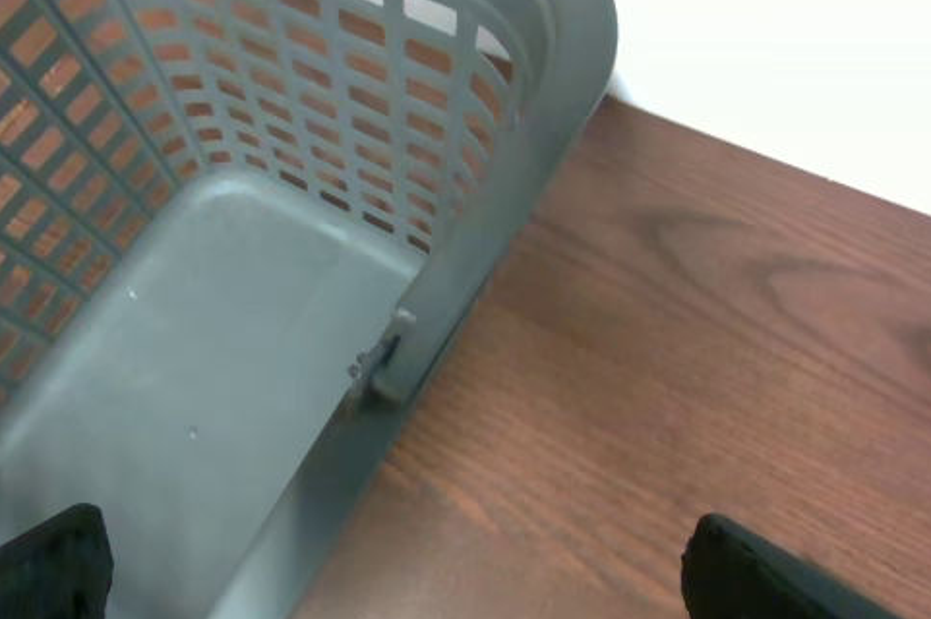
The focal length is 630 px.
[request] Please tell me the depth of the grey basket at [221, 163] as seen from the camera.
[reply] Around 45.5 cm.
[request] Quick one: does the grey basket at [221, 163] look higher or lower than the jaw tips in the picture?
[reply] The grey basket at [221, 163] is higher in the picture.
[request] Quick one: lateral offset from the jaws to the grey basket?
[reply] 13.4 cm left, more or less.
